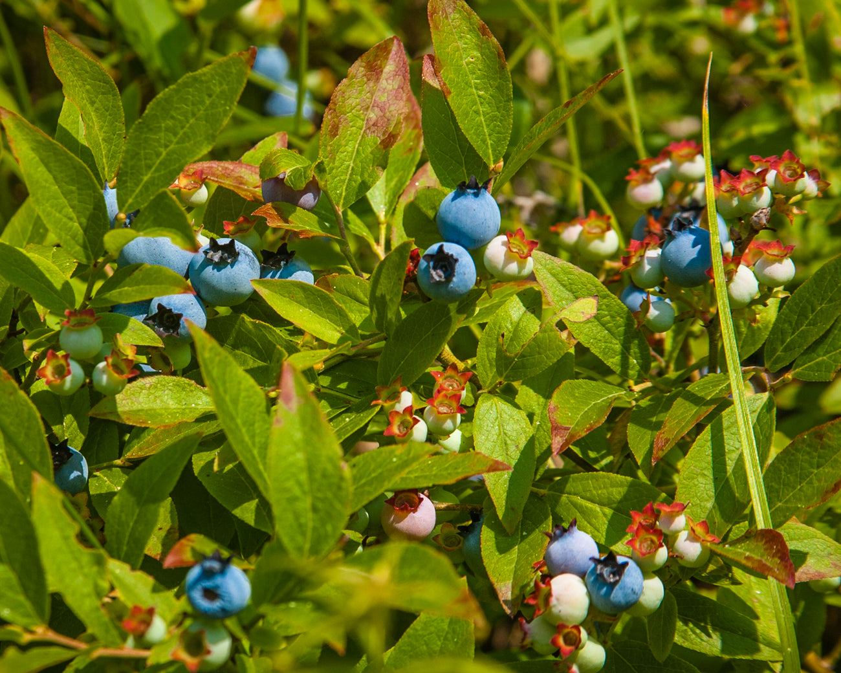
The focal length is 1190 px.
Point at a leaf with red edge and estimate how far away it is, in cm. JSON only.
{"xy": [364, 122], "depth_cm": 17.2}
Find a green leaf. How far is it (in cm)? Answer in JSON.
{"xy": [305, 472], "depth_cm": 13.0}
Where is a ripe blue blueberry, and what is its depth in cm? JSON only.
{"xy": [154, 254], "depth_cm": 16.0}
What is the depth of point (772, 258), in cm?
16.7
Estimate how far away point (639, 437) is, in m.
0.164
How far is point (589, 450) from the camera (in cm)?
17.4
